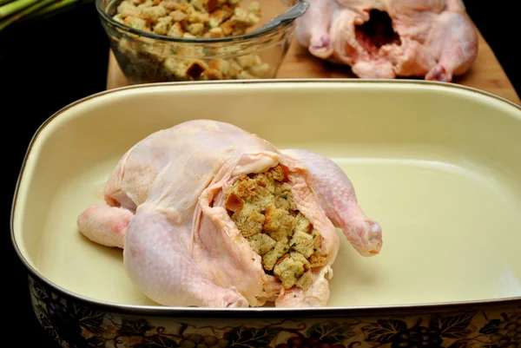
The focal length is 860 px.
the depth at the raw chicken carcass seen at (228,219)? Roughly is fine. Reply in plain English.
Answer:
632 millimetres from the camera.
